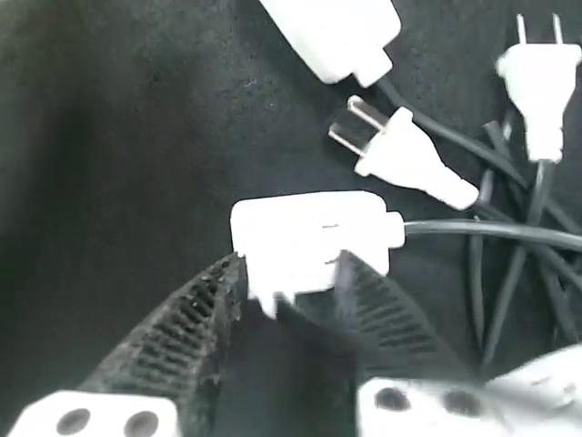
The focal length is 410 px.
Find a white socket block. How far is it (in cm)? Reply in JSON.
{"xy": [309, 232], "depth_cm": 12.8}
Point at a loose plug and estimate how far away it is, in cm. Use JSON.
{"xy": [400, 155], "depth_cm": 13.4}
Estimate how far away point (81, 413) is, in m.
0.07
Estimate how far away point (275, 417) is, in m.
0.15
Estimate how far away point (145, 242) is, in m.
0.14
